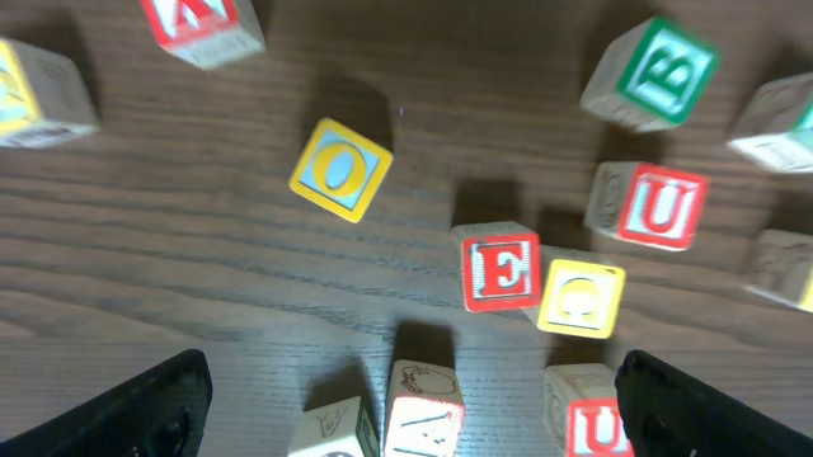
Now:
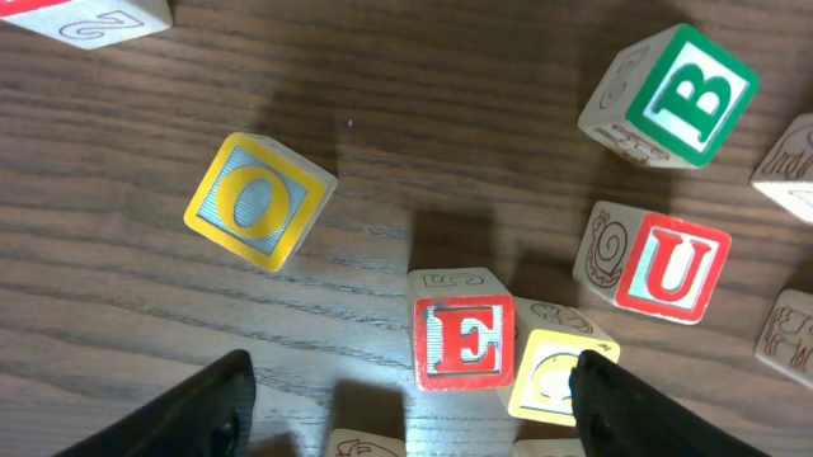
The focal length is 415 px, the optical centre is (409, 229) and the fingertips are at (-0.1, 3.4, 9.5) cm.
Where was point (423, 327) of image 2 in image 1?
[468, 260]
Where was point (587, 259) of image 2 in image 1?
[595, 208]
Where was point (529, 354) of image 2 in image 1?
[551, 279]
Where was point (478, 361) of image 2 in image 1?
[512, 286]
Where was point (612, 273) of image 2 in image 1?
[614, 214]
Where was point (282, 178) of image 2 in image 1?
[360, 150]
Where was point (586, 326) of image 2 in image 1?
[597, 259]
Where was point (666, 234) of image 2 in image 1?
[655, 178]
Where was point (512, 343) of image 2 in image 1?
[538, 271]
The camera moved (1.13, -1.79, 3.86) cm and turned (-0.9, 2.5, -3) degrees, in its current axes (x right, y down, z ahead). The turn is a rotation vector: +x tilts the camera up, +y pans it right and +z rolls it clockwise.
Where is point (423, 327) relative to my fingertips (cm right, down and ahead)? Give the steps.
Match in image 1: (468, 260)
Lens distortion: small
With the camera's turn undone = (468, 260) rotated by (0.9, -2.5, 3) degrees = (448, 256)
Parallax in y = 256 - 327 = -71 px
Pixels from centre = 256 - 229 = 27 px
Depth = (focal length × move down - pixels from centre × move ahead) / parallax = (415 × (-1.79) - 27 × 3.86) / (-71) = (-742.85 - 104.22) / (-71) = -847.07 / (-71) = 11.9 cm
Right of the camera = (x - centre x) × depth / focal length = (423 - 409) × 11.9 / 415 = 0.4 cm
Down from the camera = (y - centre y) × depth / focal length = (327 - 229) × 11.9 / 415 = 2.8 cm
From the fingertips = (right, down, depth) - fingertips = (0.4, 2.8, 11.9) - (-0.1, 3.4, 9.5) = (0.5, -0.6, 2.4) cm
Would closing now pinch that exact spot? no
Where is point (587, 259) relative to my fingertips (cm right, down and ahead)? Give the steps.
Match in image 1: (595, 208)
Lens distortion: small
With the camera's turn undone = (595, 208) rotated by (0.9, -2.5, 3) degrees = (575, 211)
Parallax in y = 211 - 259 = -48 px
Pixels from centre = 211 - 229 = -18 px
Depth = (focal length × move down - pixels from centre × move ahead) / parallax = (415 × (-1.79) - (-18) × 3.86) / (-48) = (-742.85 - (-69.48)) / (-48) = -673.37 / (-48) = 14.0 cm
Right of the camera = (x - centre x) × depth / focal length = (587 - 409) × 14.0 / 415 = 6.0 cm
Down from the camera = (y - centre y) × depth / focal length = (259 - 229) × 14.0 / 415 = 1.0 cm
From the fingertips = (right, down, depth) - fingertips = (6.0, 1.0, 14.0) - (-0.1, 3.4, 9.5) = (6.1, -2.4, 4.5) cm
Would closing now pinch that exact spot? no
